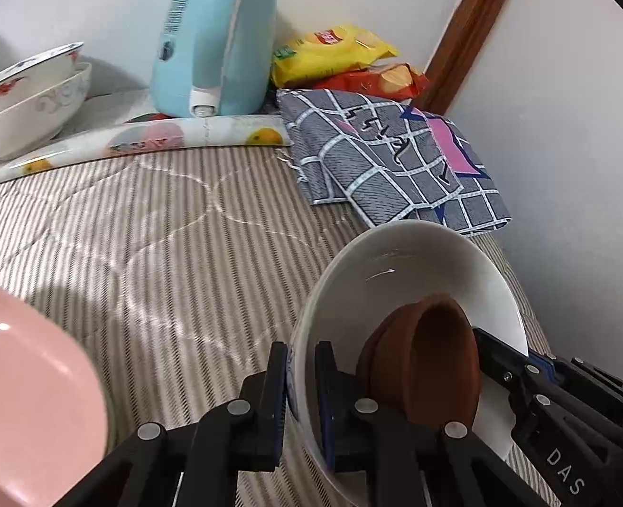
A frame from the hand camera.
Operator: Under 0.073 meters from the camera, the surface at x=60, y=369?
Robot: no
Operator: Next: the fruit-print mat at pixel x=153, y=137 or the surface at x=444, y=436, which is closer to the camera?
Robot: the surface at x=444, y=436
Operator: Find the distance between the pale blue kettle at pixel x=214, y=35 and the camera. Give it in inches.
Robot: 6.9 inches
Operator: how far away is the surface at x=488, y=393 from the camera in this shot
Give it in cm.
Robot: 12.1 centimeters
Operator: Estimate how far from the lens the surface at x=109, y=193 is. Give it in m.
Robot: 0.208 meters
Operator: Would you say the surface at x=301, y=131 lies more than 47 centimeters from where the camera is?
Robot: no
